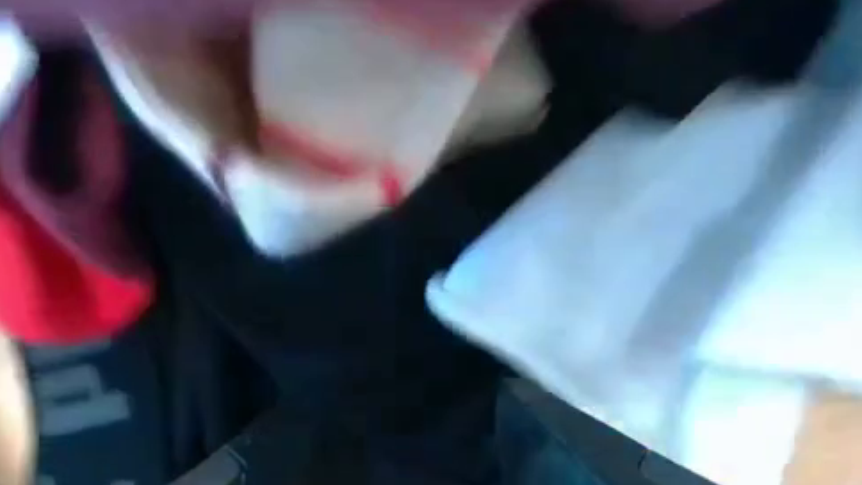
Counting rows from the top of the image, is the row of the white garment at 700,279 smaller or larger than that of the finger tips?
smaller

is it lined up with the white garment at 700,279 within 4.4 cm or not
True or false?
false

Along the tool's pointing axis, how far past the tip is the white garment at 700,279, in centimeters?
around 0.6 cm

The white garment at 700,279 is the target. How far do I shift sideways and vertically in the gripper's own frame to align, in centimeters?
5.2 cm to the right, then 2.3 cm up

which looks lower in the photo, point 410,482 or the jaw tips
point 410,482

